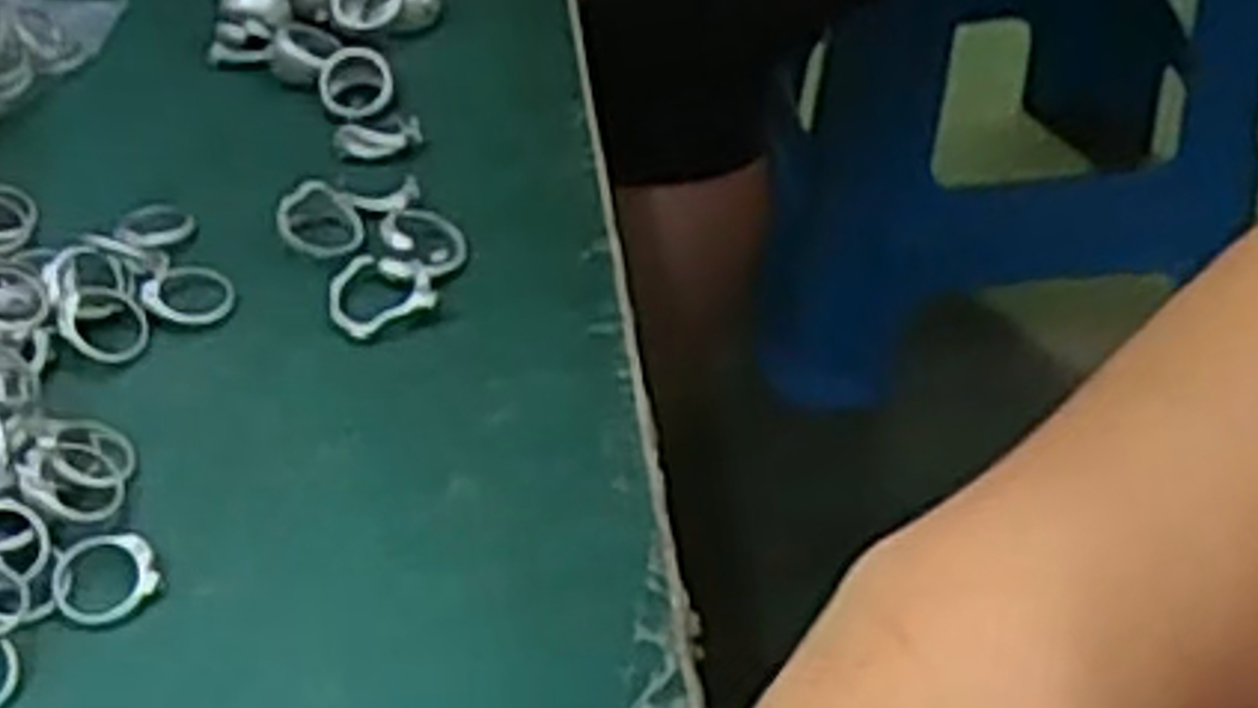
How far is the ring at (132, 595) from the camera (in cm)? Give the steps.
Opposite edges: (50, 580), (163, 580)
Actual size ≈ 2.4 cm
Size in the image = 163 − 50 = 113 px
Focal length ≈ 1670 px
Distance from the camera = focal length × actual size ÷ size in the image = 1670 × 2.4 ÷ 113 = 35.5 cm
